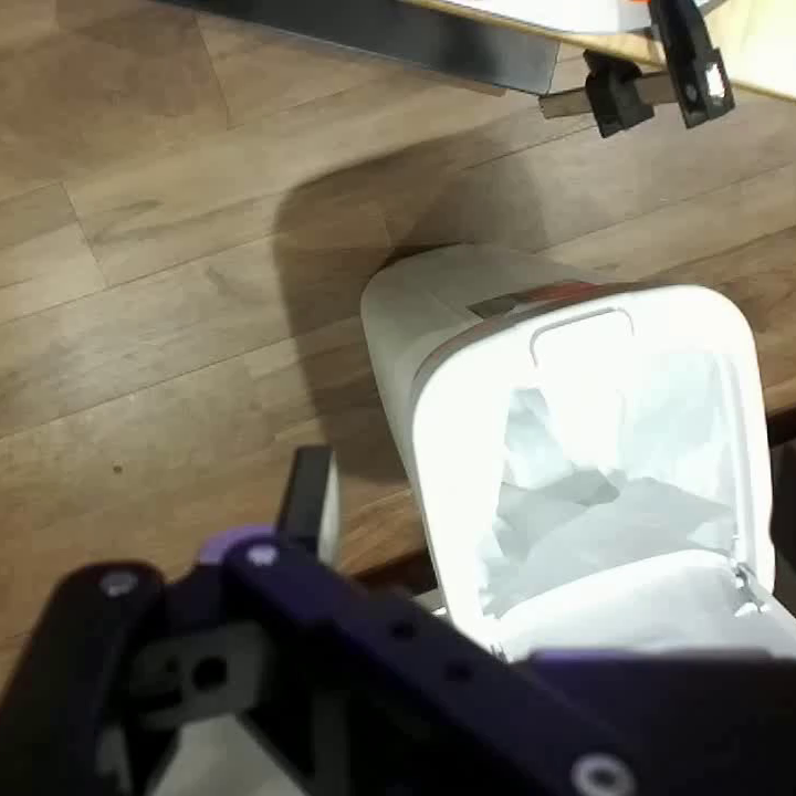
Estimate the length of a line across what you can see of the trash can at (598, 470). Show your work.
Actual size ≈ 31.7 cm
Edges: (422, 517), (765, 427)
Size in the image = sqrt((765 - 422)^2 + (517 - 427)^2) = 355 px
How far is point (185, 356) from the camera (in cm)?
119.8
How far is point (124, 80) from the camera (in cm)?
106.8
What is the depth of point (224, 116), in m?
1.11
